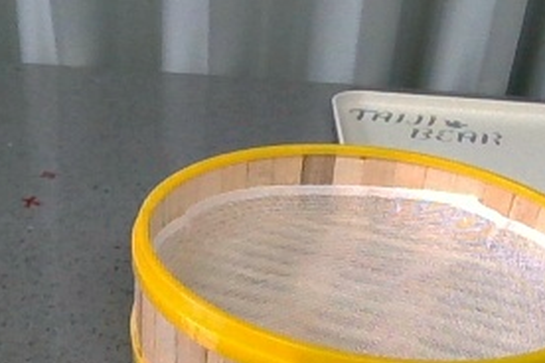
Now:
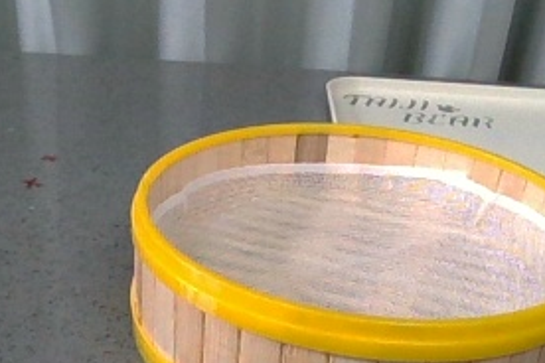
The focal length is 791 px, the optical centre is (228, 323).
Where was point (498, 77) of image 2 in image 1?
[507, 91]
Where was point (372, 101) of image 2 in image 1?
[378, 116]
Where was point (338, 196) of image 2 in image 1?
[345, 219]
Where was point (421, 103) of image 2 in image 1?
[428, 118]
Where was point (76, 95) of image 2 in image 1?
[77, 108]
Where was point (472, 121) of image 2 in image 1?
[481, 137]
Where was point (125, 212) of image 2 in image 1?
[126, 234]
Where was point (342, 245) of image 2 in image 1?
[349, 272]
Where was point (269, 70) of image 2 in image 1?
[274, 82]
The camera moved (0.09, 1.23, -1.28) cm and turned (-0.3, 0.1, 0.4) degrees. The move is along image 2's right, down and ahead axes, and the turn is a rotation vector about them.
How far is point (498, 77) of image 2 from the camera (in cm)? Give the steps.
Match in image 1: (507, 91)
Lens distortion: small
Corrected for the turn = (507, 91) rotated by (0.3, -0.1, -0.4) degrees = (504, 85)
Parallax in y = 85 − 77 = 8 px, too small to triangulate
Depth ≈ 83.2 cm
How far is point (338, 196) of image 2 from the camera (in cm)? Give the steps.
Match in image 1: (345, 219)
Lens distortion: small
Corrected for the turn = (345, 219) rotated by (0.3, -0.1, -0.4) degrees = (343, 214)
Parallax in y = 214 − 196 = 18 px
Pixels from centre = 214 − 323 = -109 px
Depth = (focal length × move down − pixels from centre × move ahead) ÷ parallax = (791 × 1.23 − (-109) × (-1.28)) ÷ 18 = (972.93 − 139.52) ÷ 18 = 833.41 ÷ 18 = 46.3 cm
